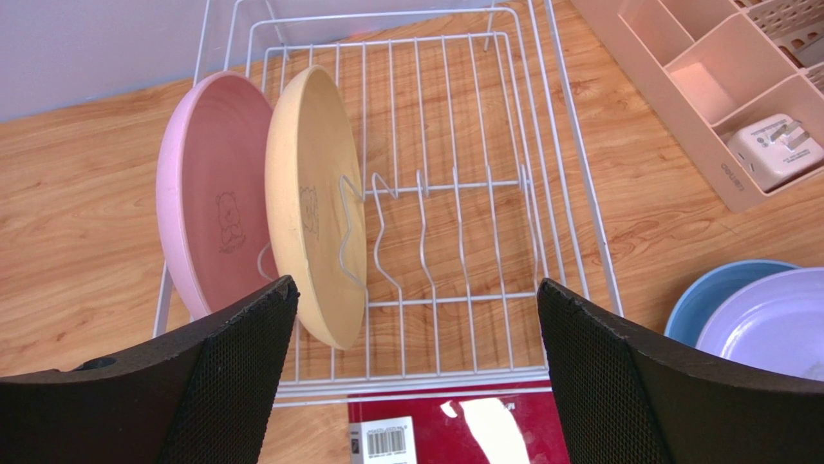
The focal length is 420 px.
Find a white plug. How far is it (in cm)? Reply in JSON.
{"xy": [774, 150], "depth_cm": 37.2}
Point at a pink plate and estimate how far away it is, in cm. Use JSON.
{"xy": [208, 222], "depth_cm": 27.6}
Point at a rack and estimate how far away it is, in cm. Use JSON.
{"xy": [464, 193], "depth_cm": 43.0}
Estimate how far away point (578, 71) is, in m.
0.48
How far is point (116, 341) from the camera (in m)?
0.38
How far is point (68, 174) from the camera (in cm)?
44.2
